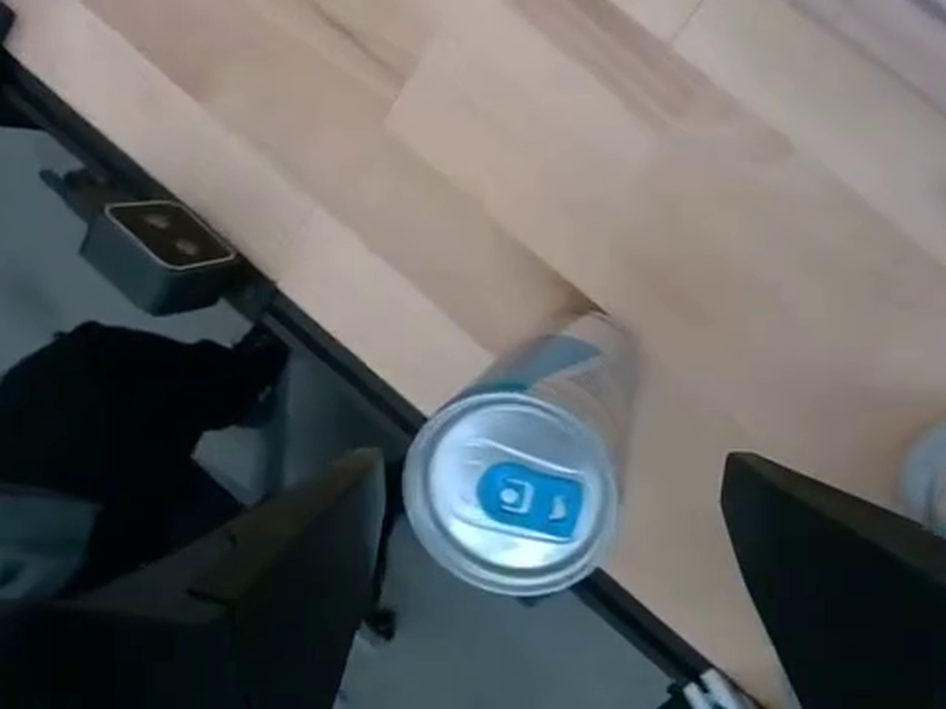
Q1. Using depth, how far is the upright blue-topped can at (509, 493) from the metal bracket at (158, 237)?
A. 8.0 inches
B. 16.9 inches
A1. A. 8.0 inches

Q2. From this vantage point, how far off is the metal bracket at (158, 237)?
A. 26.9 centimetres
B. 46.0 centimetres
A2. A. 26.9 centimetres

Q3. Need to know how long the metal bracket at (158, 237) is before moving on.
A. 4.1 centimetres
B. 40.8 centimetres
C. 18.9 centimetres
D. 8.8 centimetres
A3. D. 8.8 centimetres

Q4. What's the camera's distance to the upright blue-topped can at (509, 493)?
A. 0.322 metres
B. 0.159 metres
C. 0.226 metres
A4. B. 0.159 metres

